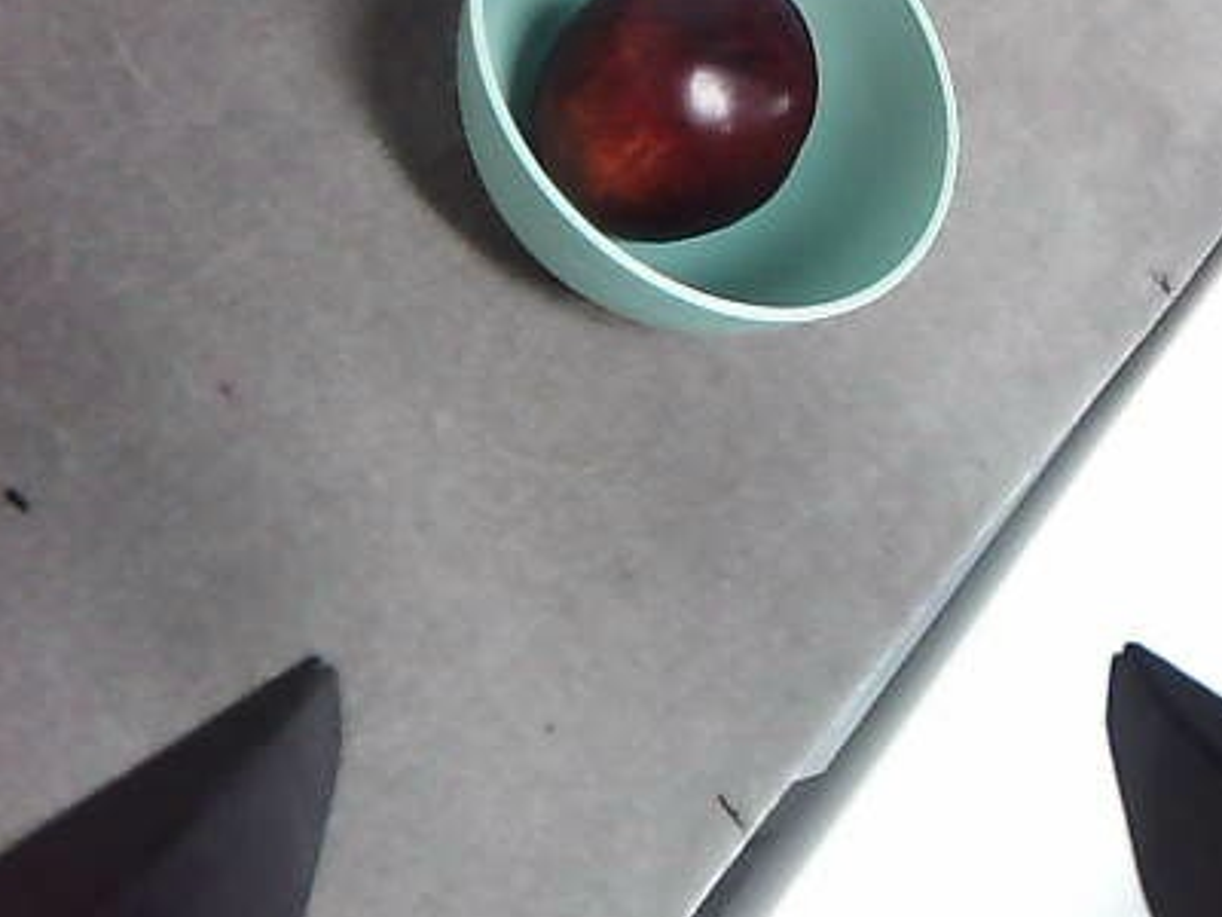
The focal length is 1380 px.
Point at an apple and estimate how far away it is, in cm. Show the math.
Position in the image: (676, 93)
Edges: (587, 5), (773, 191)
Span in the image = √((773 − 587)² + (191 − 5)²) = 263 px
Actual span ≈ 5.8 cm
Distance from the camera = focal length × actual span / span in the image = 1380 × 5.8 / 263 = 30.4 cm
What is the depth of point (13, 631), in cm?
25.3
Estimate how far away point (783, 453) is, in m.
0.345
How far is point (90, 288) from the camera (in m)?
0.278
